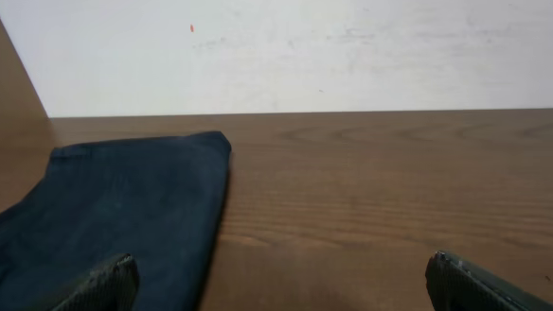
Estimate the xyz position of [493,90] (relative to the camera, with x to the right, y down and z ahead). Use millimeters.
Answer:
(404, -121, 558)

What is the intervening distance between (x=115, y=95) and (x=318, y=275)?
1.811ft

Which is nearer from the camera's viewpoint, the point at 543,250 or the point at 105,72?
the point at 543,250

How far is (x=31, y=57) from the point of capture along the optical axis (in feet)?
1.973

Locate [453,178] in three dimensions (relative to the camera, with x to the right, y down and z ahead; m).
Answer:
(0.236, 0.030, 0.402)

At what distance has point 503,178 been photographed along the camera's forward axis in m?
0.395

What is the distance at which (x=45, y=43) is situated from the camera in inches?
23.07

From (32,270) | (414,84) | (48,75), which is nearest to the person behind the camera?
(32,270)

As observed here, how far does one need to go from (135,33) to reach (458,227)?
589mm

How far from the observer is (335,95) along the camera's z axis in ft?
1.923

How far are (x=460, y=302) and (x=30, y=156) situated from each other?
64.8 centimetres

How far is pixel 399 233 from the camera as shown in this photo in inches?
12.77

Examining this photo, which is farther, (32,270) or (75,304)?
(32,270)

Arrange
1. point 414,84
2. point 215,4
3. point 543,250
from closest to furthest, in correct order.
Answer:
point 543,250, point 215,4, point 414,84

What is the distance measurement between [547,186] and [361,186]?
9.16 inches

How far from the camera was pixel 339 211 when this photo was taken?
361 mm

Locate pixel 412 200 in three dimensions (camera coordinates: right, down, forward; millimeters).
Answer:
(166, 55, 369)

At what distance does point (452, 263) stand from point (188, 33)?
1.855ft

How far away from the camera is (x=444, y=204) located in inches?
14.15

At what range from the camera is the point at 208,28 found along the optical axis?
542 millimetres

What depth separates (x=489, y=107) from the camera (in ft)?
1.884

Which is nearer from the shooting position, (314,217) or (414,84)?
(314,217)

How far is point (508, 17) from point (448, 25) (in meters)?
0.096
